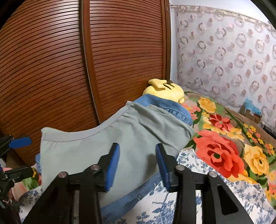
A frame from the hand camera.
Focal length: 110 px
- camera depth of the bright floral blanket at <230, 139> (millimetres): 559
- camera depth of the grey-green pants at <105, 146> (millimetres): 145
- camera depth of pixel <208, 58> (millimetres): 1336
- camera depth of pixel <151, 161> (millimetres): 124
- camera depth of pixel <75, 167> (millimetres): 119
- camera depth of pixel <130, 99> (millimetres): 920
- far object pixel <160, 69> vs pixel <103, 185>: pixel <160, 69>
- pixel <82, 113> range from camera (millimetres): 712
